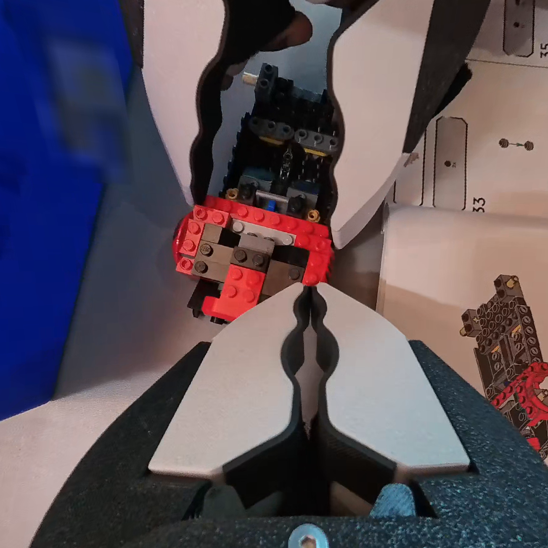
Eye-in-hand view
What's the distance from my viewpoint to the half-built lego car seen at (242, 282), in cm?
15.0 cm.

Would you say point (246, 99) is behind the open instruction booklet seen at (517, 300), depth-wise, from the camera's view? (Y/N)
Y.

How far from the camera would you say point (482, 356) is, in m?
0.144 m.

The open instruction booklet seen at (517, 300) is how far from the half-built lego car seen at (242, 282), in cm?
12.6 cm.

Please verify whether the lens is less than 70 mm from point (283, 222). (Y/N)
N.

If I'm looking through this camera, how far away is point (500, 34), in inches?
7.6 in.

